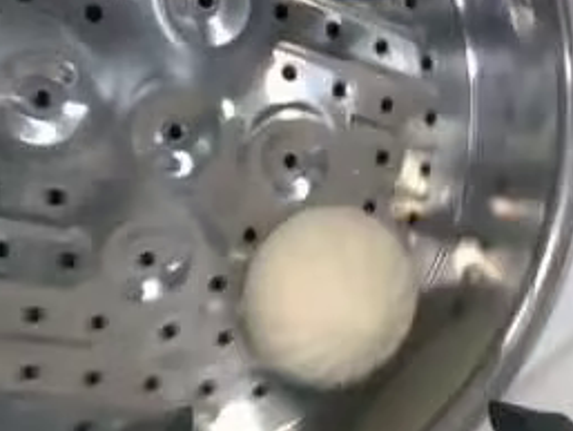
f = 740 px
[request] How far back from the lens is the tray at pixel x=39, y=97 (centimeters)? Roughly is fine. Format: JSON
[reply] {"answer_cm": 27}
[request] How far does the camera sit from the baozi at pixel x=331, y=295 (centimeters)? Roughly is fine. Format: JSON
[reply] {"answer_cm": 30}
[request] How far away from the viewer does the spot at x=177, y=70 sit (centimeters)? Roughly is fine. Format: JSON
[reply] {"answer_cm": 29}
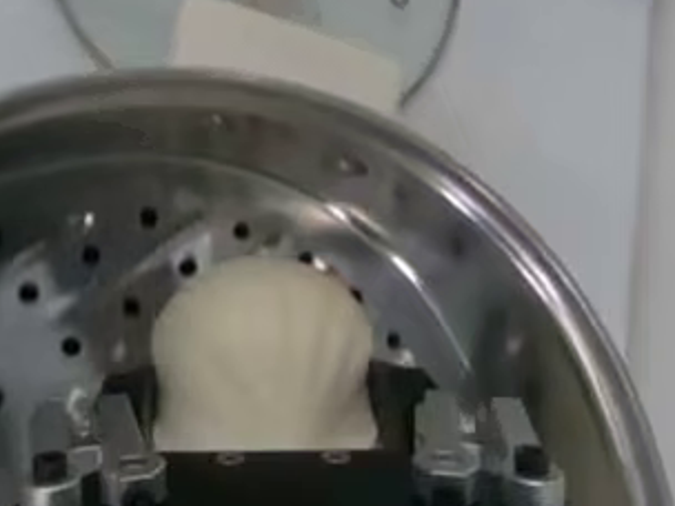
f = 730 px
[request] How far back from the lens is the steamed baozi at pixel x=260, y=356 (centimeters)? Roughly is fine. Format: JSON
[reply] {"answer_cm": 21}
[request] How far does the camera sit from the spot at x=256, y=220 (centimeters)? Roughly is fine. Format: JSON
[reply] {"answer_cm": 27}
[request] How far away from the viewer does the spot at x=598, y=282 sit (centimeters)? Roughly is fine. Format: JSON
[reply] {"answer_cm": 53}
